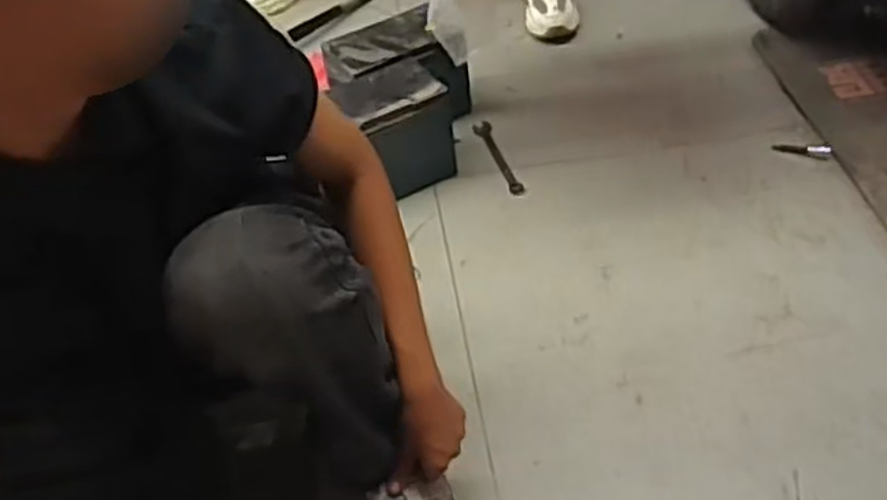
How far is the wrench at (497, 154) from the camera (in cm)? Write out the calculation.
Opposite edges: (478, 120), (519, 196)
True size across the line of sight ≈ 15.8 cm
Size in pixels = √((519 - 478)² + (196 - 120)²) = 86 px
Focal length ≈ 820 px
Distance = focal length × true size / size in pixels = 820 × 15.8 / 86 = 150.7 cm
